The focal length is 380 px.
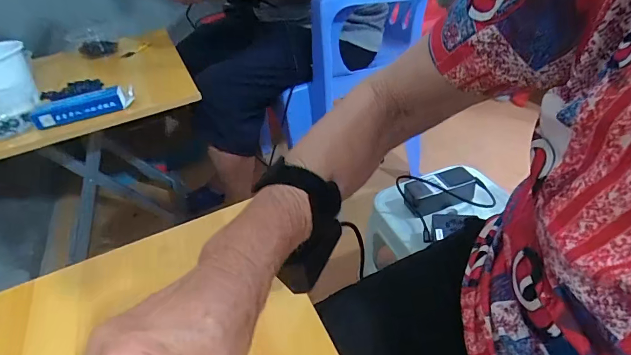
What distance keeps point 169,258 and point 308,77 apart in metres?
0.543

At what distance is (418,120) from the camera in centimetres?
33.5

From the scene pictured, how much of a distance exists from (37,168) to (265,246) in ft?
3.638

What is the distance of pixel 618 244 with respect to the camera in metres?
0.203

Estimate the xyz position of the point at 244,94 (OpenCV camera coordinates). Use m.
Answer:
(-0.155, -0.180, 0.838)

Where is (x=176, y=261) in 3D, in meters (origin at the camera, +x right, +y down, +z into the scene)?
(-0.148, 0.089, 0.408)

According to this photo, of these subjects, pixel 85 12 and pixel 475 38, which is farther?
pixel 85 12

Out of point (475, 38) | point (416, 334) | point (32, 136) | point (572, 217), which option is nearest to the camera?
point (572, 217)

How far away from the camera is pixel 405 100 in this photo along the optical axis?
0.321 metres

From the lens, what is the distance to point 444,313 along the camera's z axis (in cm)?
46.1

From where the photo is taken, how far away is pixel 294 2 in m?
0.738

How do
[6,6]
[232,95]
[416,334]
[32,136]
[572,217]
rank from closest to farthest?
[572,217]
[416,334]
[32,136]
[232,95]
[6,6]

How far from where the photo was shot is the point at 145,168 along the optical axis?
1157 mm

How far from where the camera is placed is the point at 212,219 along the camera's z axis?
44.7cm

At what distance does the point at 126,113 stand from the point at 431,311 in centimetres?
58.6

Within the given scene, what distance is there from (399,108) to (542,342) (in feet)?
0.659

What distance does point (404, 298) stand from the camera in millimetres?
472

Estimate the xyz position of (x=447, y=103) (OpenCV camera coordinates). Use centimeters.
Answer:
(11.0, -6.2, 32.1)

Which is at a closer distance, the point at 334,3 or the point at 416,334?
the point at 416,334

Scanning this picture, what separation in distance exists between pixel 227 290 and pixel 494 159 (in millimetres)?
1195

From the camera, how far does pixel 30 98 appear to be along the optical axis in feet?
2.331

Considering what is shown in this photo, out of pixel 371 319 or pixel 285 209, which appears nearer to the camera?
pixel 285 209

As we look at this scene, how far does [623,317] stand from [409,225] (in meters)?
0.499
